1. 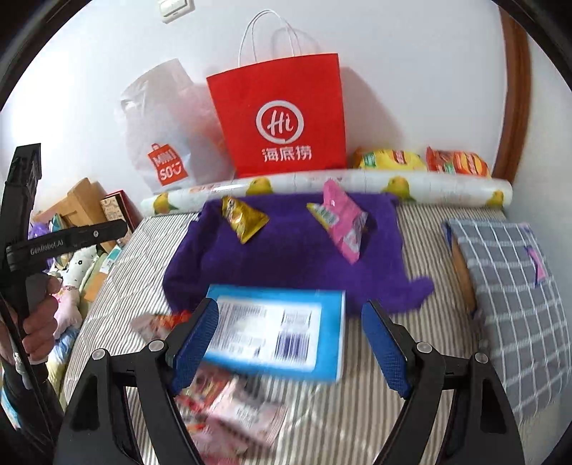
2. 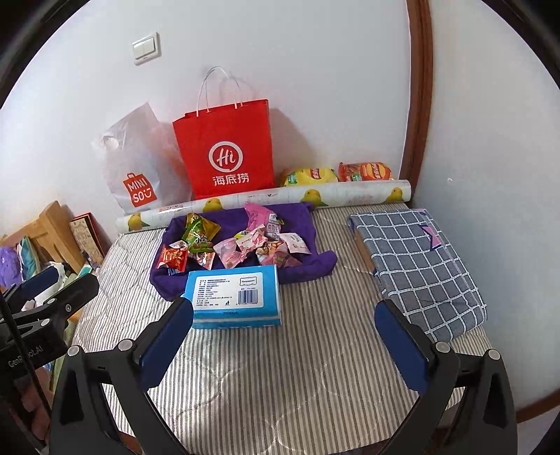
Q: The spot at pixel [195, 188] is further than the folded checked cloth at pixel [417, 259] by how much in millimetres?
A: Roughly 157 mm.
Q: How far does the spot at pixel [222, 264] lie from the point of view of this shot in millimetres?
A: About 436 mm.
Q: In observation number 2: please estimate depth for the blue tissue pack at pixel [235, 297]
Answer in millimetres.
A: Depth: 312 mm.
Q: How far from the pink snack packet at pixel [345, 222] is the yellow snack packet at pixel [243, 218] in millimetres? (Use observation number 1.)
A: That's roughly 168 mm.
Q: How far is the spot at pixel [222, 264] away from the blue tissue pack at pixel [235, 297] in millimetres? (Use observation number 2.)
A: Close to 141 mm.
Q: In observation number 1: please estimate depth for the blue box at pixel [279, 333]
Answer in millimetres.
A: Depth: 195 mm.
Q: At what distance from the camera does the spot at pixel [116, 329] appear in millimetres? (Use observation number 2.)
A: 314 mm or so.
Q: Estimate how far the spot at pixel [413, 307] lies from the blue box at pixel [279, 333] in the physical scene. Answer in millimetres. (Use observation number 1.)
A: I'd say 160 mm.
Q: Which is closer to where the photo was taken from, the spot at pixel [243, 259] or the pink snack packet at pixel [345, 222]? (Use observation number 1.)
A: The pink snack packet at pixel [345, 222].
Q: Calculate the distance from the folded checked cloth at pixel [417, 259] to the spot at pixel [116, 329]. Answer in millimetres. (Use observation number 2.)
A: Approximately 642 mm.
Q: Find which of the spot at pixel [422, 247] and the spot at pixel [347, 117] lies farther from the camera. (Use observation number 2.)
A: The spot at pixel [347, 117] lies farther out.
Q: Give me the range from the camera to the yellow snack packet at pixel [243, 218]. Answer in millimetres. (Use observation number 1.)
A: Estimated at 362 mm.
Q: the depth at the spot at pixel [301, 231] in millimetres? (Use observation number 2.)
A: About 475 mm.
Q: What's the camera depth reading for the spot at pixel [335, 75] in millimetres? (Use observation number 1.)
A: Around 268 mm.
